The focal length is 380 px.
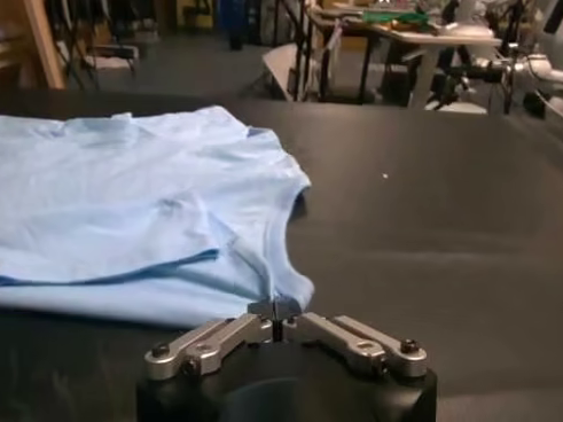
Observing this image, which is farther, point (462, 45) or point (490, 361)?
point (462, 45)

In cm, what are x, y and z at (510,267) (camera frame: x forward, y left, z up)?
(28.9, -16.8, -4.2)

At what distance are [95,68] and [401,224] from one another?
15.348 feet

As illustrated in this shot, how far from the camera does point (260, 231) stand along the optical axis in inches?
11.38

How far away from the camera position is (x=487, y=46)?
54.17 inches

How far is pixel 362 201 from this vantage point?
0.359 metres

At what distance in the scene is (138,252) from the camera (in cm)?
25.3

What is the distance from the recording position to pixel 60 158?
1.254 feet

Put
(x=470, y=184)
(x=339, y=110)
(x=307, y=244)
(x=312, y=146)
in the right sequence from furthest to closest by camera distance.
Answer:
(x=339, y=110), (x=312, y=146), (x=470, y=184), (x=307, y=244)

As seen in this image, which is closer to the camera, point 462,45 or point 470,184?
point 470,184

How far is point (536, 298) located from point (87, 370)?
0.279 metres

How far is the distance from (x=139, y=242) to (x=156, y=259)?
1.14 inches

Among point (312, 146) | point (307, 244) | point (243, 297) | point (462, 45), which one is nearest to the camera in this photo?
point (243, 297)

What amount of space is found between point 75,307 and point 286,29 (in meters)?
6.006

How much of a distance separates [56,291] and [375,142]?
393 millimetres

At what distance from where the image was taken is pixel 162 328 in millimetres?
240

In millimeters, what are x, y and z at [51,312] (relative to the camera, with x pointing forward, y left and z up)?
(215, 137, -60)

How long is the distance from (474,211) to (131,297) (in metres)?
0.301

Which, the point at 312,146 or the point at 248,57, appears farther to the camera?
the point at 248,57

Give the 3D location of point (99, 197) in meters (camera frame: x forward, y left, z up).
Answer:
(0.320, 0.159, 0.011)

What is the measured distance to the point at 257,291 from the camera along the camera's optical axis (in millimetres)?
251

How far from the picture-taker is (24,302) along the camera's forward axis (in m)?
0.213

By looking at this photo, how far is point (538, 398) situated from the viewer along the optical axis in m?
0.198
